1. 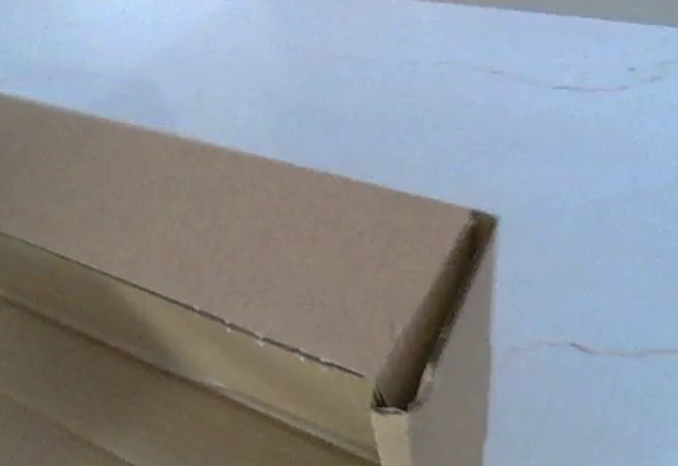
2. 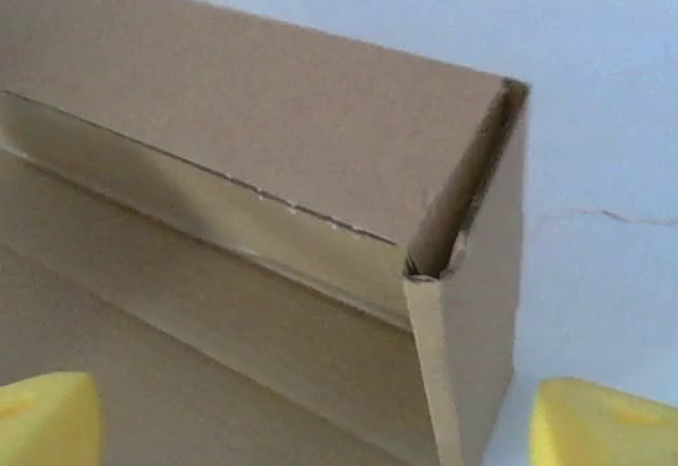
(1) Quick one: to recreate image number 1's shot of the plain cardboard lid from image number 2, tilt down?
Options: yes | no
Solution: no
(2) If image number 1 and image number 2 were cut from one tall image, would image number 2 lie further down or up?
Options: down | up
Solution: down
